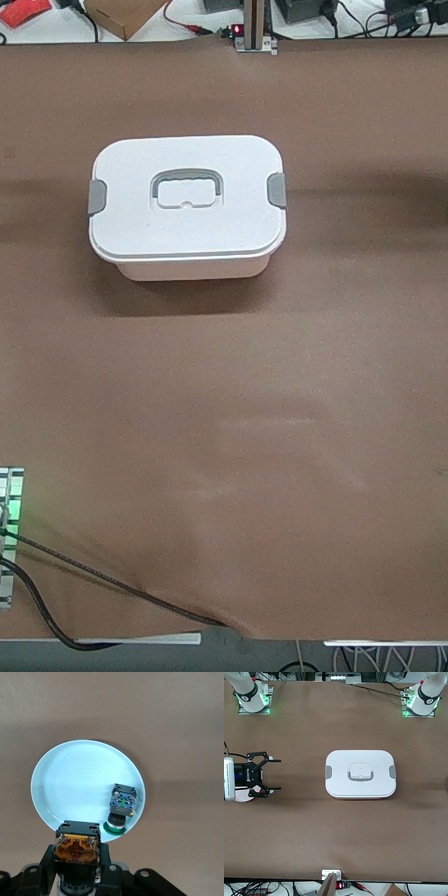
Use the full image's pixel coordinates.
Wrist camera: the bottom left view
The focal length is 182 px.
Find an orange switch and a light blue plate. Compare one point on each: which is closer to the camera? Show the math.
Orange switch: at (76, 845), depth ~ 14.0 cm
Light blue plate: at (74, 784), depth ~ 30.3 cm
Compare the depths: 14.0 < 30.3
Closer: orange switch
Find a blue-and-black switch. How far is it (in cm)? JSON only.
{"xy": [121, 804], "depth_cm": 27.5}
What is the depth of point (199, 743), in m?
0.252
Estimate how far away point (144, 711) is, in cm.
24.6
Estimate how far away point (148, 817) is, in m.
0.312
